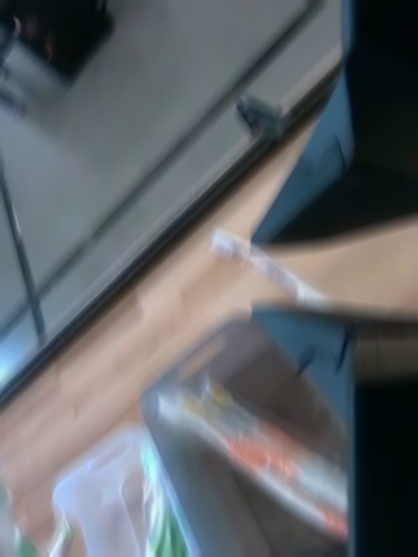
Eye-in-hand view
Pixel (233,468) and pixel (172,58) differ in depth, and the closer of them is pixel (233,468).
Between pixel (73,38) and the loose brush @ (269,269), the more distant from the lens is pixel (73,38).
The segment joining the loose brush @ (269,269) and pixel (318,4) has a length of 167.1 cm.
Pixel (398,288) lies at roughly 32.8 cm from the camera.
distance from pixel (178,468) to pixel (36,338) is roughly 185.0 cm
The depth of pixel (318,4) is 160.0 cm.
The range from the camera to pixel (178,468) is 31.6 cm.
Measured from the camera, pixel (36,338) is 194.1 cm away.
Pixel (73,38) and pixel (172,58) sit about 74.1 cm from each other.
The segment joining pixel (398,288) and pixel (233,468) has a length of 22.6 cm.
